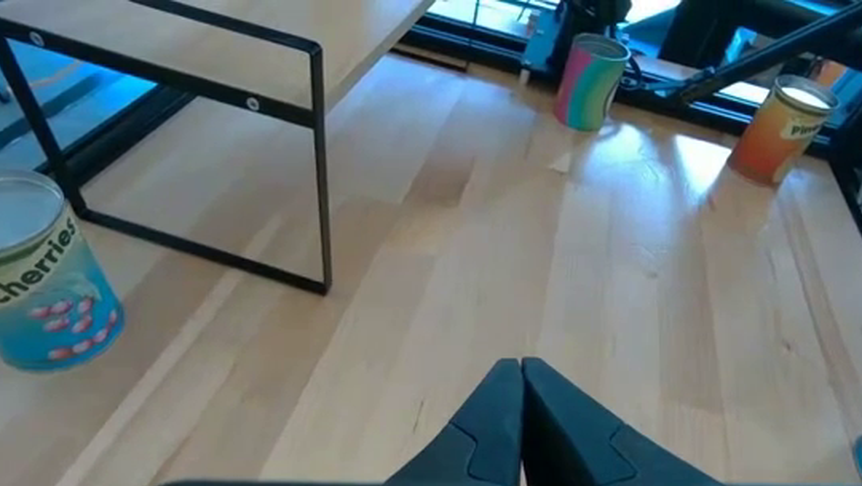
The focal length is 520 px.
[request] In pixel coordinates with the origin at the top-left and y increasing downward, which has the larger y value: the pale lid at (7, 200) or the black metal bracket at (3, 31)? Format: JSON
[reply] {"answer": "the pale lid"}
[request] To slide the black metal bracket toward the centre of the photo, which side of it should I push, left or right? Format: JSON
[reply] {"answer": "left"}
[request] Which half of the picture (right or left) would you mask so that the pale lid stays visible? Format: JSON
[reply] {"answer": "right"}
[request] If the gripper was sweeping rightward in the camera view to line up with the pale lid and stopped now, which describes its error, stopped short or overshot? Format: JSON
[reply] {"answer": "overshot"}
